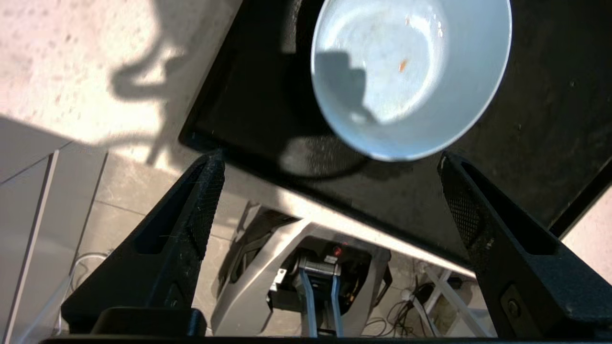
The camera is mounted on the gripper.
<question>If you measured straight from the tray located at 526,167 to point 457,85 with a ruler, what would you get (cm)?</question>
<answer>13.7 cm</answer>
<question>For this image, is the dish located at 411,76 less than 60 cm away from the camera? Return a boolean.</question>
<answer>true</answer>
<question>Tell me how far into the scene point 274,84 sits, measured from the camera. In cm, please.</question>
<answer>21.0 cm</answer>
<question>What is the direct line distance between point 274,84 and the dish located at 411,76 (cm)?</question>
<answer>9.9 cm</answer>
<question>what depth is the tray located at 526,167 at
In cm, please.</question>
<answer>28.6 cm</answer>
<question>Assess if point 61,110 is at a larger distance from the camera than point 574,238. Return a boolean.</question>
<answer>false</answer>
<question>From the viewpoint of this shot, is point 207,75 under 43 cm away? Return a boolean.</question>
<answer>true</answer>
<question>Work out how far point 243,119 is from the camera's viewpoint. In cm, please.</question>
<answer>21.4 cm</answer>
